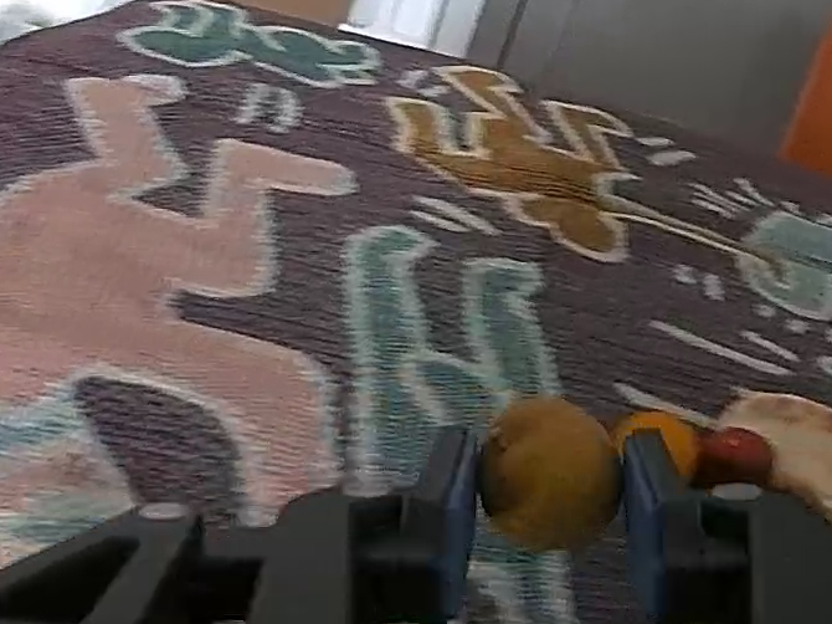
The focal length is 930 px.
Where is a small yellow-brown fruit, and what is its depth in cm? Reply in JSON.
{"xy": [549, 480], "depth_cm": 13.3}
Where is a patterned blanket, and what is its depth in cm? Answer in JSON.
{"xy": [190, 250], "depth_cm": 28.3}
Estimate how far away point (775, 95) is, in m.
1.844
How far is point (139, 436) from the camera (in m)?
0.209
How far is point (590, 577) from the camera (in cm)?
22.7
